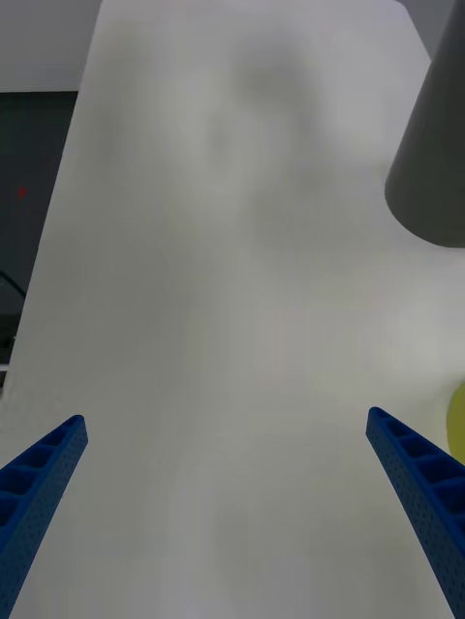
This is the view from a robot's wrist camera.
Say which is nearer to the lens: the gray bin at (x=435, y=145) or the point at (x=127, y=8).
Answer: the gray bin at (x=435, y=145)
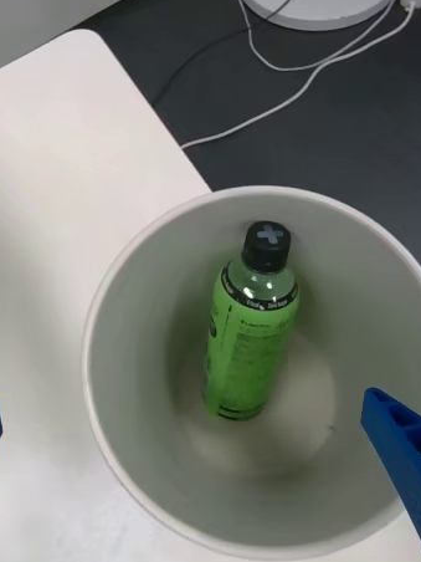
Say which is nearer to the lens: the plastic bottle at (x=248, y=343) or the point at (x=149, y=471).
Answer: the point at (x=149, y=471)
